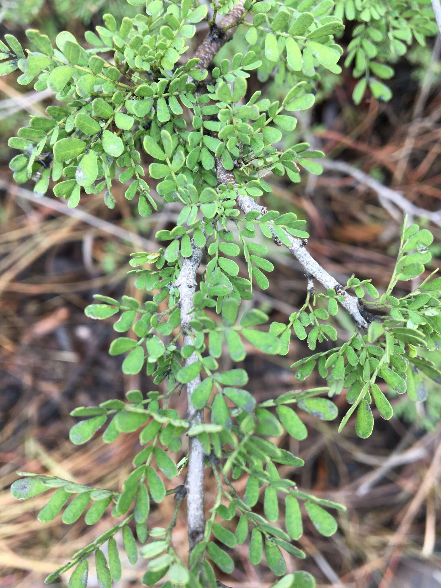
Q1. depth of the green leaflet at (321, 519)
(in m) Format: JSON
A1. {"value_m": 0.125}

Q2. depth of the twig at (193, 415)
(in m) Format: JSON
A2. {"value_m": 0.125}

Q3. depth of point (194, 350)
(in m) Format: JSON
A3. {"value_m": 0.127}

Q4. depth of point (176, 284)
(in m) Format: JSON
A4. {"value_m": 0.144}

